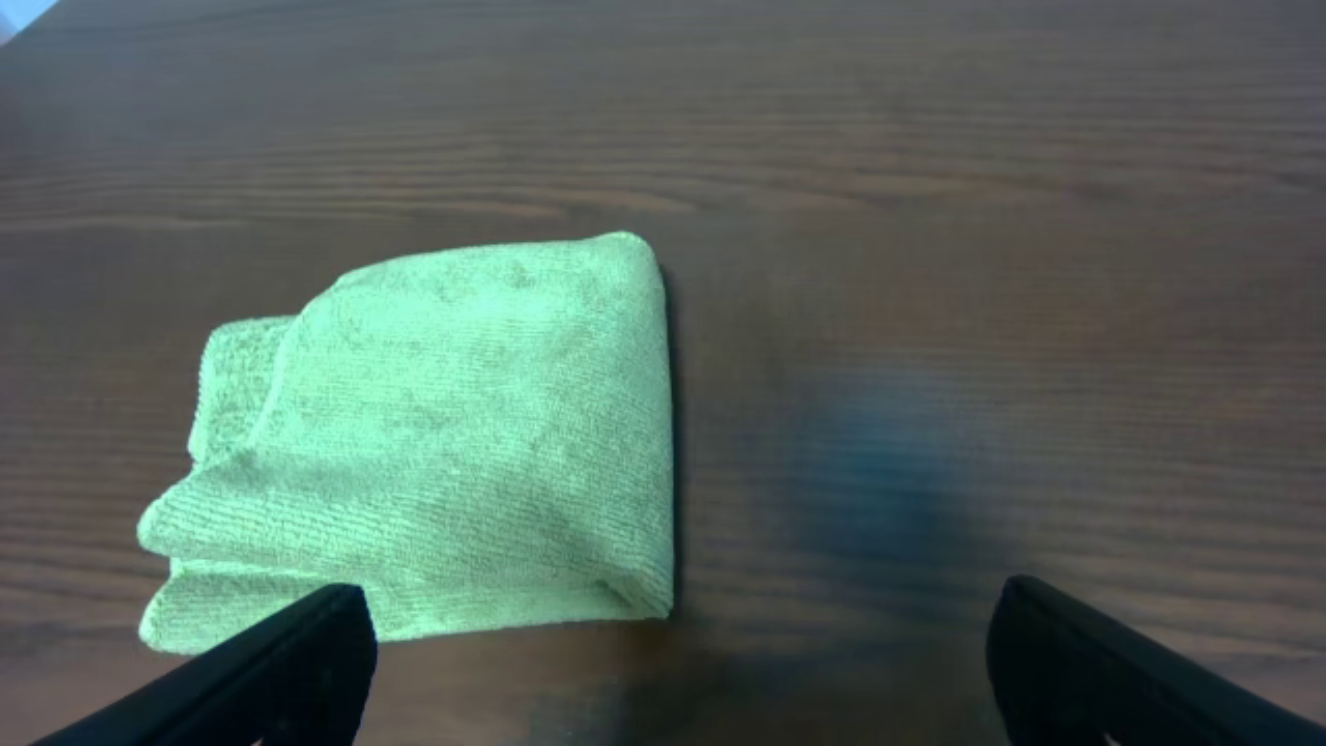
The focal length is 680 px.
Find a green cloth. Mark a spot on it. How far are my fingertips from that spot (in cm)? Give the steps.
Where the fingertips would meet: at (662, 612), depth ~ 9.5 cm
Green cloth: at (429, 442), depth ~ 19.1 cm
Forward = object depth - fingertip depth = 19.1 - 9.5 = 9.6 cm
Right of the fingertips ~ -6.7 cm
Down from the fingertips ~ -1.4 cm
Distance = sqrt(forward**2 + right**2 + down**2) = sqrt(9.6**2 + (-6.7)**2 + (-1.4)**2) = 11.8 cm
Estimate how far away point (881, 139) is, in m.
0.31
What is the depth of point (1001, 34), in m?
0.35
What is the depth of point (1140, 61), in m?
0.32
